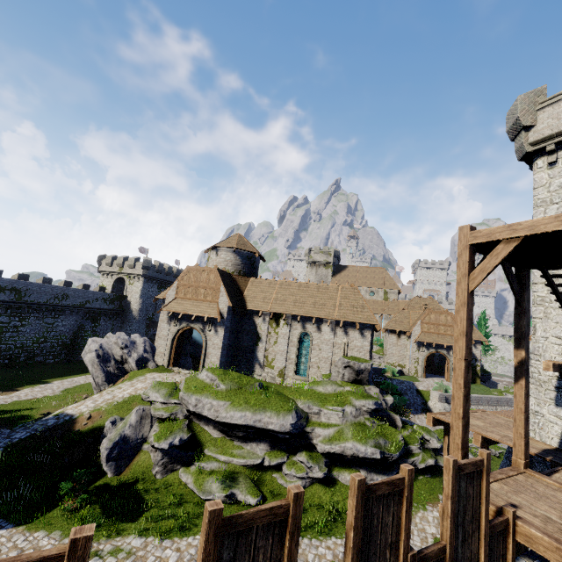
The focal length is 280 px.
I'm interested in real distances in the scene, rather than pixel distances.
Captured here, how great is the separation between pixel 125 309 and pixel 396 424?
150ft

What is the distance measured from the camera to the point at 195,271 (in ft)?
83.6

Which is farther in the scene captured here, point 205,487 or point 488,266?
point 205,487

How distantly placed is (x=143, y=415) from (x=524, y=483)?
58.3 ft

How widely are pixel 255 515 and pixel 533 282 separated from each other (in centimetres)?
1695

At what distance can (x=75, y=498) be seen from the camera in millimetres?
12750

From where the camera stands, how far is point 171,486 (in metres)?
14.5

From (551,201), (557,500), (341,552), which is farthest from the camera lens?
(551,201)

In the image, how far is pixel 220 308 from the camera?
2406cm

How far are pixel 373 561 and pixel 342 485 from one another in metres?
14.6

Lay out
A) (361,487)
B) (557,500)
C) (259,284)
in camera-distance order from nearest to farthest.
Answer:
(361,487) → (557,500) → (259,284)

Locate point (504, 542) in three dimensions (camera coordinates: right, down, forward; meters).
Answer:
(4.09, 4.78, 5.14)

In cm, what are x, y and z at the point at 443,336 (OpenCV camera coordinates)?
(2155, 742, 3738)

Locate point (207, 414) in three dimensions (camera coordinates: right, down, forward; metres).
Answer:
(-4.19, 7.65, 16.06)

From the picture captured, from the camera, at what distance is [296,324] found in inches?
989

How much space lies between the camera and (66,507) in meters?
12.0

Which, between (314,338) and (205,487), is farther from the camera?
(314,338)

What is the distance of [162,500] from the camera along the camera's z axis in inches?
534

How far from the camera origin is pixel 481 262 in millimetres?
6586

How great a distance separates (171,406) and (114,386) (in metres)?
6.62

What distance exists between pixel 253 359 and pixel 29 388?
21.9m

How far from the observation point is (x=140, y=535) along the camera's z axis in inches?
450

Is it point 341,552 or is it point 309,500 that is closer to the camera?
point 341,552
